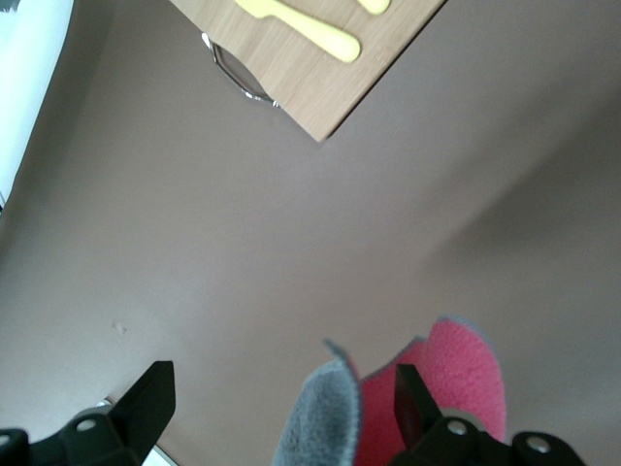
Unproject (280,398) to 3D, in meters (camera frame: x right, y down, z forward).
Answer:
(-0.050, 0.256, 0.584)

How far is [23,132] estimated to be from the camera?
55.6 centimetres

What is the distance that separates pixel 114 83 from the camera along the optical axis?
472 mm

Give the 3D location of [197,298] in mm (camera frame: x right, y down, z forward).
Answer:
(-174, 96, 564)

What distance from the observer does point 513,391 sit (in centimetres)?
44.6

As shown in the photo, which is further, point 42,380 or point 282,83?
point 42,380

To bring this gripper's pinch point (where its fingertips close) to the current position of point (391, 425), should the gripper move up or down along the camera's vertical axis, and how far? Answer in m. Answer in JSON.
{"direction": "down", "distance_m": 0.022}

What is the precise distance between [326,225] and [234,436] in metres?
0.454

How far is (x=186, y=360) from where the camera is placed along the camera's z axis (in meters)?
0.627

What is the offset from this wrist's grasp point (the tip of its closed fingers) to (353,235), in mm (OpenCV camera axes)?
(58, -59, 277)

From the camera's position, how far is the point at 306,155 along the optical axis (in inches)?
16.69

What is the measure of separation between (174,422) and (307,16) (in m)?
0.718

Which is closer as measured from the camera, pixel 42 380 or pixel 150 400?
pixel 150 400

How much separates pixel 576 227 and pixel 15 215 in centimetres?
81.6

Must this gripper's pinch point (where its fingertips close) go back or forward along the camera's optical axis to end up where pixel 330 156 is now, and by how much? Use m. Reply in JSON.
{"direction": "forward", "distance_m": 0.251}

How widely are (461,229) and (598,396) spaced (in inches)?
9.68

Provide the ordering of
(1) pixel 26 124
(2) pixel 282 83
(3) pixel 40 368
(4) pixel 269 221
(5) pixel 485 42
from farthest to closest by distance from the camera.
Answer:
(3) pixel 40 368 > (1) pixel 26 124 > (4) pixel 269 221 > (2) pixel 282 83 > (5) pixel 485 42

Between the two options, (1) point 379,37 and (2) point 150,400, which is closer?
(2) point 150,400

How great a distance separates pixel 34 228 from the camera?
633 mm

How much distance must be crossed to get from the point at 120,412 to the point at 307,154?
346 millimetres

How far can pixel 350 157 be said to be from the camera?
40.8 centimetres

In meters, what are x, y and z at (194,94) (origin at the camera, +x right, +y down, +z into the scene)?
(-0.140, -0.165, 0.441)

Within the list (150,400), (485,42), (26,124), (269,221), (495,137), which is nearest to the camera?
(150,400)

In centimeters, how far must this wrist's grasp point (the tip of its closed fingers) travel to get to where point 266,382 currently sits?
45.6

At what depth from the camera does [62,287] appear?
670 millimetres

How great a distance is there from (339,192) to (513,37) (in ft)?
0.711

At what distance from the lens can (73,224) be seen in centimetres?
59.7
